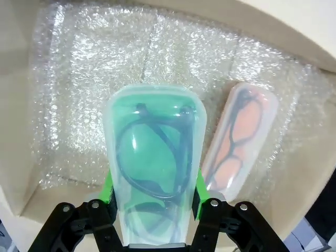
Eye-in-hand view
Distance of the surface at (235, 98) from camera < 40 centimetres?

yes

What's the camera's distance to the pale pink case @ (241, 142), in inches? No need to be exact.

9 inches

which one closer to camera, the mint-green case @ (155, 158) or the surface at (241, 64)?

the mint-green case @ (155, 158)

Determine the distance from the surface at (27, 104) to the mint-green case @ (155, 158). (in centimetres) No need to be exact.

17 centimetres

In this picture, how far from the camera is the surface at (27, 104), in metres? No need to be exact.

0.18 metres

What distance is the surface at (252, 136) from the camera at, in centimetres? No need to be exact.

22 centimetres

